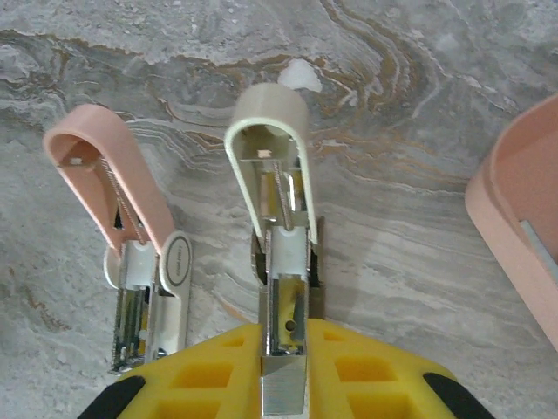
How much farther from the camera is the spot at (532, 39) than the spot at (293, 165)? Answer in a sentence. In this image, the spot at (532, 39) is behind the spot at (293, 165) by roughly 4.8 cm.
